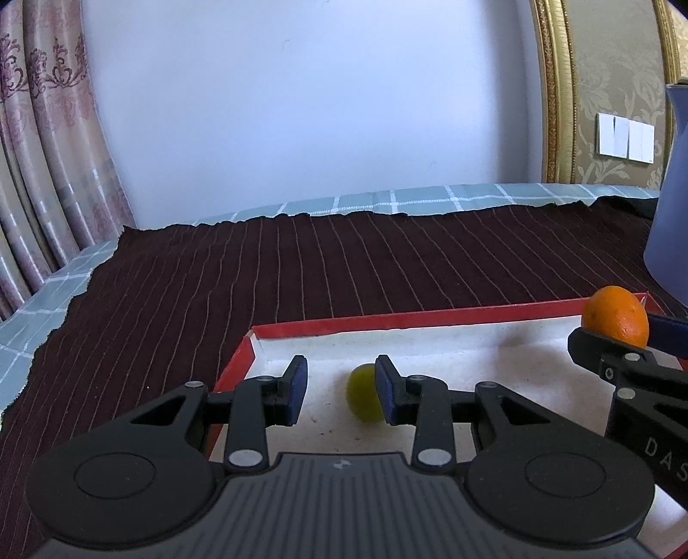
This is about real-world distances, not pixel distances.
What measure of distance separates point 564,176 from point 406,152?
0.35 meters

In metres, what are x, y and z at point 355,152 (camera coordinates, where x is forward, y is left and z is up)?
(0.695, -0.034, 0.307)

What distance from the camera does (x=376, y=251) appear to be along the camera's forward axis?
338mm

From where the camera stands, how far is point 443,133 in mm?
626

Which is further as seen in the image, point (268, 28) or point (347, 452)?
point (268, 28)

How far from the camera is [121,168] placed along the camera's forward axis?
81.6cm

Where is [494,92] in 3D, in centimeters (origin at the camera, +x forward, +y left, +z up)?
(53.8, -32.6, 41.3)

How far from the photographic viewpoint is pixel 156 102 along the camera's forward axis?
0.68m

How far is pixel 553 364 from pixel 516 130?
611 mm

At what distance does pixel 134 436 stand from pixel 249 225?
1.375 feet

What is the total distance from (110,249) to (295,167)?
46.9 centimetres

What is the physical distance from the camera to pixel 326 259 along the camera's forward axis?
34.1cm

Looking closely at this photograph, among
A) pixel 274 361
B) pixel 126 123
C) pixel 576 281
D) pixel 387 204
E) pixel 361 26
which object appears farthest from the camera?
pixel 126 123

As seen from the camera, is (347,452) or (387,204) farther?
(387,204)

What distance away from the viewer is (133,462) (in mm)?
52

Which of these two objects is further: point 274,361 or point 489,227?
point 489,227

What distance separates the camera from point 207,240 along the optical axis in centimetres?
43.7

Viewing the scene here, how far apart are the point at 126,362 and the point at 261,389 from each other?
241 millimetres

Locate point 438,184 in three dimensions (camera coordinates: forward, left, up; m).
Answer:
(0.699, -0.226, 0.235)

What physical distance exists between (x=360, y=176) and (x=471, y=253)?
484 mm

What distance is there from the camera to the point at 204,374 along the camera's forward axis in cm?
22.8

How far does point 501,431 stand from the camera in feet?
0.21

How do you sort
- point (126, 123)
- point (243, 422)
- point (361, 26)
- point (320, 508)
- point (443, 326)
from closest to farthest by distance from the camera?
1. point (320, 508)
2. point (243, 422)
3. point (443, 326)
4. point (361, 26)
5. point (126, 123)
